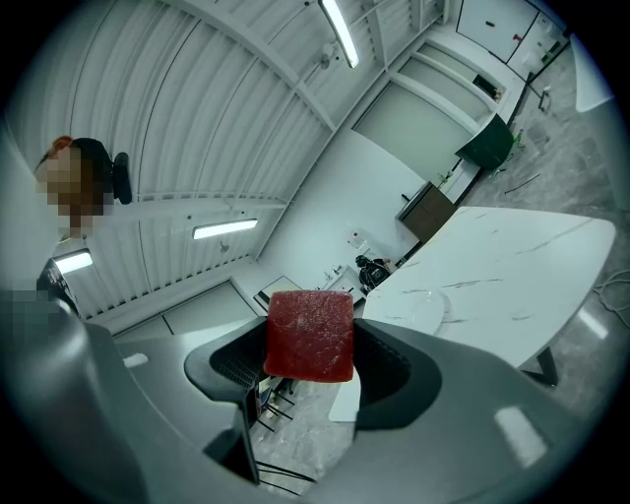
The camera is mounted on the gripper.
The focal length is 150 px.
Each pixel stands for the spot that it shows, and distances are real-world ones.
[request] Checking: how far is the spot at [255, 221] from the spot at [236, 204]? Use a full sentence.
[reply] Measured point to point, the spot at [255, 221] and the spot at [236, 204] are 0.53 m apart.
[request] Give the depth of the spot at [255, 221] relative to the camera. Use a full sentence.
[reply] In camera coordinates, the spot at [255, 221] has a depth of 2.72 m.
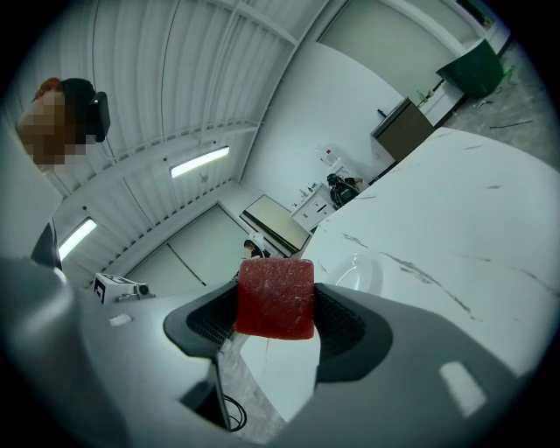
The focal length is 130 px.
[request] Checking: how far is the spot at [260, 109] from the spot at [296, 154]? Use a full sentence.
[reply] Measured point to point, the spot at [260, 109] and the spot at [296, 154] are 1.29 m apart.
[request] Give the depth of the spot at [178, 114] relative to the camera. Use a full sentence.
[reply] In camera coordinates, the spot at [178, 114] has a depth of 1.30 m.
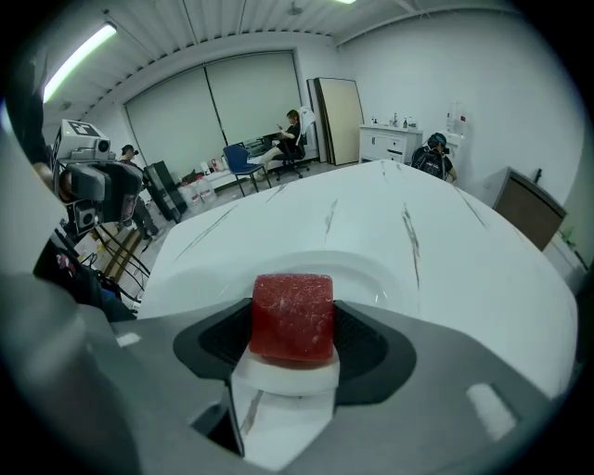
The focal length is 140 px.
[request] Checking: how far is the spot at [207, 179] from the spot at [238, 234]? Use a full sentence.
[reply] Measured point to point, the spot at [207, 179] and the spot at [238, 234] are 3.21 m apart.
[request] Give the depth of the spot at [250, 137] relative to the camera. Use a full sentence.
[reply] In camera coordinates, the spot at [250, 137] has a depth of 2.62 m.
